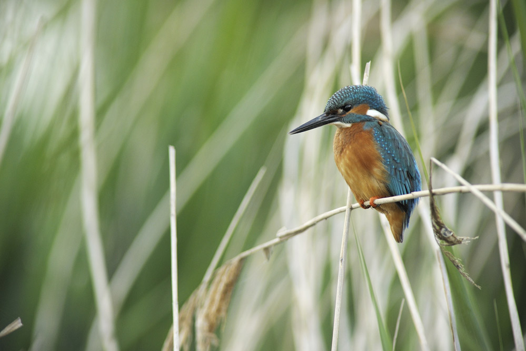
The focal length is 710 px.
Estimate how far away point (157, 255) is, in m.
0.798
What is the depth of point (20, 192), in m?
0.748
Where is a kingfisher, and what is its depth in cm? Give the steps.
Pixel: (371, 153)
Opposite edges: (338, 90), (408, 224)
Apparent size = sqrt((408 - 338)^2 + (224 - 90)^2) = 151 px
Physical size: about 12.8 cm
Depth = focal length * physical size / apparent size = 710 * 12.8 / 151 = 60.2 cm
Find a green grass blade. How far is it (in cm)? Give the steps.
Pixel: (375, 301)
Opposite edges: (354, 230), (388, 350)
Apparent size = sqrt((388 - 354)^2 + (350 - 230)^2) = 125 px
Physical size: about 8.8 cm
Depth = focal length * physical size / apparent size = 710 * 8.8 / 125 = 50.0 cm
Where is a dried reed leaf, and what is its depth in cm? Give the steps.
Pixel: (446, 234)
Opposite edges: (429, 162), (478, 288)
Apparent size = sqrt((478 - 429)^2 + (288 - 162)^2) = 135 px
Physical size: about 9.1 cm
Depth = focal length * physical size / apparent size = 710 * 9.1 / 135 = 47.9 cm
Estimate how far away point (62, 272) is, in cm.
75.7
